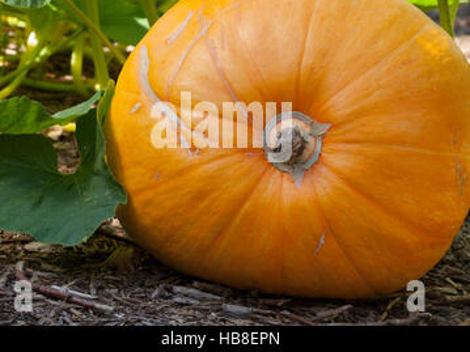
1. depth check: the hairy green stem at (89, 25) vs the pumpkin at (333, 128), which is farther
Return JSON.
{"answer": "hairy green stem"}
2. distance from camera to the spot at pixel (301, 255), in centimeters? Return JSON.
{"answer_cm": 117.4}
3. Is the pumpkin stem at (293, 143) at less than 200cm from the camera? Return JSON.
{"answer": true}
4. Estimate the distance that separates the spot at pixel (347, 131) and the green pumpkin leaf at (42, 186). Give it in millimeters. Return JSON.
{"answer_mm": 344}
